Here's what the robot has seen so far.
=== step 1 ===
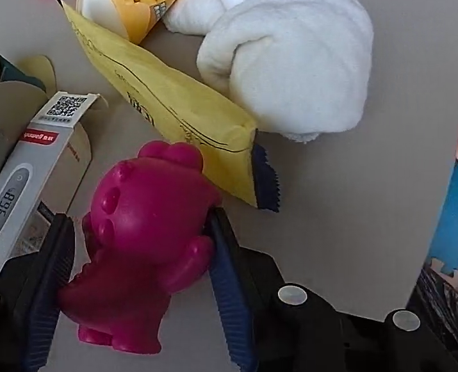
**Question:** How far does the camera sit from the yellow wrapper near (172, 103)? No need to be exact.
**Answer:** 140 millimetres

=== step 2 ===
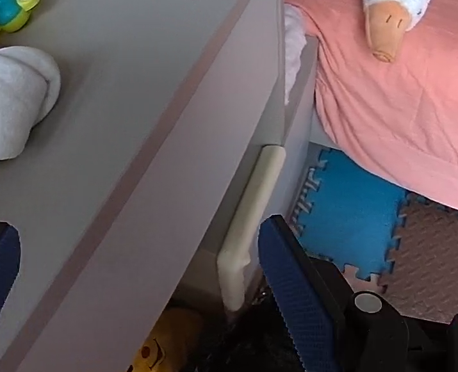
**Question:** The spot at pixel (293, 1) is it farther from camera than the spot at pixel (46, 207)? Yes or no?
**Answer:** yes

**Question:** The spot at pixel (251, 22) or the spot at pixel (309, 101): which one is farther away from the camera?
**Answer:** the spot at pixel (309, 101)

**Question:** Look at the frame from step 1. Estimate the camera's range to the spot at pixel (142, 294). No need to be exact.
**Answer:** 100 millimetres

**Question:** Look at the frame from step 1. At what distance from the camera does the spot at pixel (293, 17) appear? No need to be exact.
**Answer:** 128 millimetres

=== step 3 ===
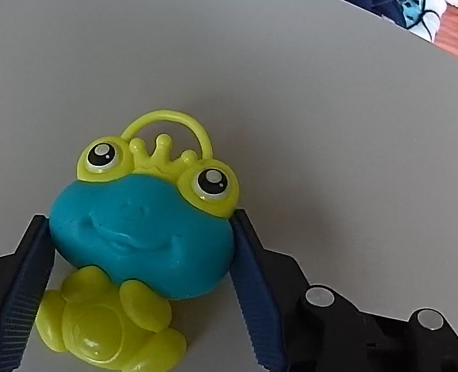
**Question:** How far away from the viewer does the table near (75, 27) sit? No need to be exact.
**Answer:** 180 millimetres

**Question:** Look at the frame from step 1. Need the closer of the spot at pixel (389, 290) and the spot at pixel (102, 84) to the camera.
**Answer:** the spot at pixel (389, 290)

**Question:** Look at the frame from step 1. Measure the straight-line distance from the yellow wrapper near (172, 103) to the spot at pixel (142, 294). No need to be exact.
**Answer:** 71 millimetres

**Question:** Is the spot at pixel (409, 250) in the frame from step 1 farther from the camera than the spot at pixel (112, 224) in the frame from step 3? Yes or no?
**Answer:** yes

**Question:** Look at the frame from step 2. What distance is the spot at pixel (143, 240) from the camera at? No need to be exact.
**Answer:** 224 millimetres

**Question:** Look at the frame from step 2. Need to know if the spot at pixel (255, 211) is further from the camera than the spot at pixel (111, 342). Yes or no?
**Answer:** yes

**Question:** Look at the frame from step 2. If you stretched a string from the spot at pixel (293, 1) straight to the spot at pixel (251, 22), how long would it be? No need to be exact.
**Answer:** 480 millimetres

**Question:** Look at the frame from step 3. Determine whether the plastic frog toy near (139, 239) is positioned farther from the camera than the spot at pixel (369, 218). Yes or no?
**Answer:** no

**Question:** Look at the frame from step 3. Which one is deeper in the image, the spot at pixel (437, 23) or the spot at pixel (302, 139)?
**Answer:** the spot at pixel (437, 23)

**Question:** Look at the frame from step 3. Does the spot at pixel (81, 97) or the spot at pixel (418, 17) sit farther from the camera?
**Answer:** the spot at pixel (418, 17)

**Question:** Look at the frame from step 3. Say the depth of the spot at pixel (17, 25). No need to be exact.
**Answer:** 178 millimetres

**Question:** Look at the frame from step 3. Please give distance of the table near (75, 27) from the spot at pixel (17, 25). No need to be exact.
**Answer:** 36 millimetres

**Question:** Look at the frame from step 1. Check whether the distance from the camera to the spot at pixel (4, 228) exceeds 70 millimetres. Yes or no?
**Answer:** yes

